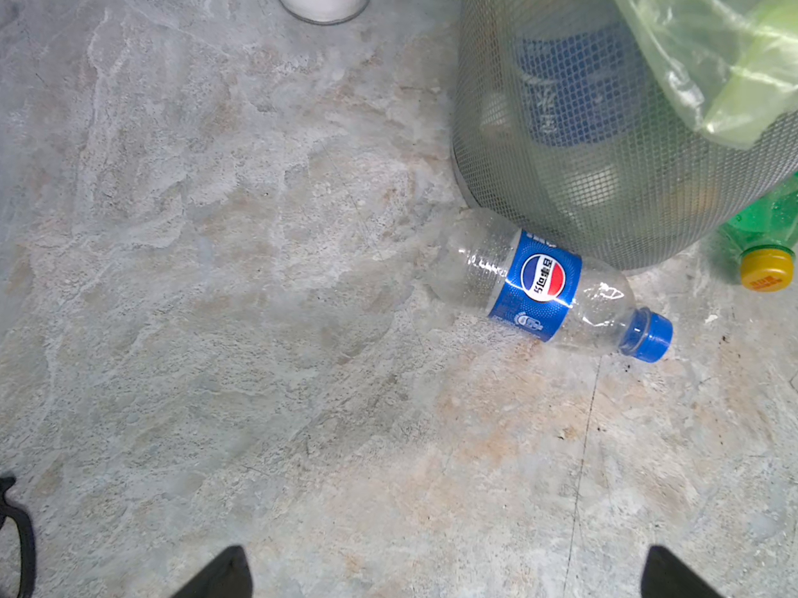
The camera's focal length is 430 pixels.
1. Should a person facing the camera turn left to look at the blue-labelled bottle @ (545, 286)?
yes
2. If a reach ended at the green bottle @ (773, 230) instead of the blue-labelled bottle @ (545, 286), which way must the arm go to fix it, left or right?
left
